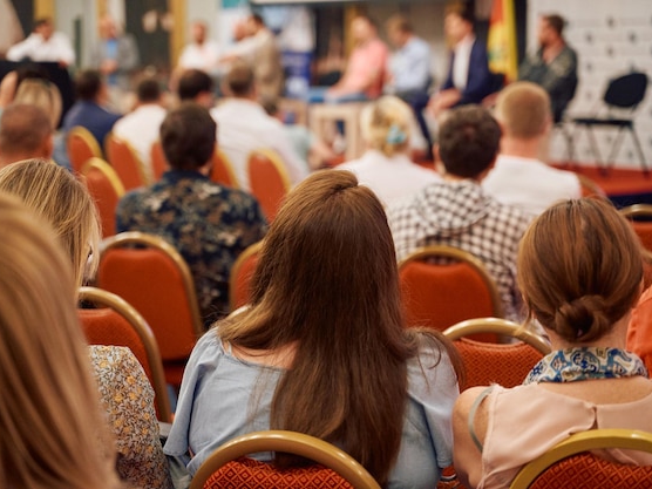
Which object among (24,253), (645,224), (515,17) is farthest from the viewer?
(515,17)

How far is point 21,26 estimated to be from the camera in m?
13.8

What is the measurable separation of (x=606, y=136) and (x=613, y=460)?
8287mm

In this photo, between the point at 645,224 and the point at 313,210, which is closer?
the point at 313,210

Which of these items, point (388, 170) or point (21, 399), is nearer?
point (21, 399)

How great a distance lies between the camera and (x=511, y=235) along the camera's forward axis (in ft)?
10.7

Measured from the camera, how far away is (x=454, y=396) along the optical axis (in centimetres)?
185

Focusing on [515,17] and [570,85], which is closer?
[570,85]

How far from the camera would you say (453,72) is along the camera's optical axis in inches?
393

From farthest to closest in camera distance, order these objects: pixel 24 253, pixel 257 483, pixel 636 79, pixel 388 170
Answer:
pixel 636 79
pixel 388 170
pixel 257 483
pixel 24 253

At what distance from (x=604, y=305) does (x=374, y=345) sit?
389mm

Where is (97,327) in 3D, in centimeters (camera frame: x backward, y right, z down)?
(-242, -53, 20)

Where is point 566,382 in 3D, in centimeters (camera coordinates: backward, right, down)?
(-173, 40, 23)

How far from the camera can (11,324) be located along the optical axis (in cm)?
94

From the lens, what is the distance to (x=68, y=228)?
1.95 m

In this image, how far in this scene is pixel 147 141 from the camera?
684 cm

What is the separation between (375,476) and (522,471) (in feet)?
0.96

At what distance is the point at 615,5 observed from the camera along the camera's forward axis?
9.36 metres

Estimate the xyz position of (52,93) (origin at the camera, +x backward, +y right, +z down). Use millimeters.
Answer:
(-5645, -1494, -825)

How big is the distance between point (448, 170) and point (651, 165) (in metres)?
6.03

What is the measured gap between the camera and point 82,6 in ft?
50.7

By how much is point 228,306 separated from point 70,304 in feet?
9.33

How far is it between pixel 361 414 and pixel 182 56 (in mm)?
12648
